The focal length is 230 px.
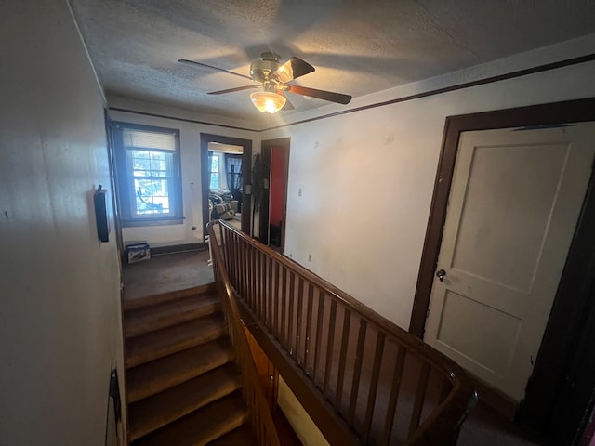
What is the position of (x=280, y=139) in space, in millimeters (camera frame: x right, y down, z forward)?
(-291, -1410, 3885)

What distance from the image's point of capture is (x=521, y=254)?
59.6 inches

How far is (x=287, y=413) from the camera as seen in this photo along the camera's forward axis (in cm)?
329

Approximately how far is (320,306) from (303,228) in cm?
215

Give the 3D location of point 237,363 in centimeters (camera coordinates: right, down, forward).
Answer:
(-62, 145, 236)

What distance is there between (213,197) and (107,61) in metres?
5.76

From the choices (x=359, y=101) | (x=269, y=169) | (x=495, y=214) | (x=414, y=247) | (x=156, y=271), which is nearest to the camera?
(x=495, y=214)

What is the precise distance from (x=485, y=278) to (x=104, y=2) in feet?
9.52

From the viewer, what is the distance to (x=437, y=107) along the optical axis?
1.93 meters

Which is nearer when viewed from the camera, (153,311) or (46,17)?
(46,17)

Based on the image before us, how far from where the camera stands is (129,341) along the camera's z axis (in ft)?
7.22

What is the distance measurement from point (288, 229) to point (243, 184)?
134 cm

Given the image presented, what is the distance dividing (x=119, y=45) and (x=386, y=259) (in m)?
2.88

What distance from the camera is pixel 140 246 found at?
343cm

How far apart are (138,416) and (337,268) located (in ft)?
7.73

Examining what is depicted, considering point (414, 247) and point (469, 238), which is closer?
point (469, 238)

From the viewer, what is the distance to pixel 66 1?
1.03 meters

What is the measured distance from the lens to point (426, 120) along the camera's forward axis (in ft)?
6.57

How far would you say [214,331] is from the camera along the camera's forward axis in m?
2.48

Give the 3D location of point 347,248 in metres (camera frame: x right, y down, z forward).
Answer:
(0.61, 0.31, 2.81)

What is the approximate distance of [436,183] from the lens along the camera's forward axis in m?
1.92

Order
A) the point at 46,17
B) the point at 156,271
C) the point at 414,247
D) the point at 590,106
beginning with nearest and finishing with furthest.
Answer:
the point at 46,17, the point at 590,106, the point at 414,247, the point at 156,271

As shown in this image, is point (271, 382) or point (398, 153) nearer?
point (398, 153)
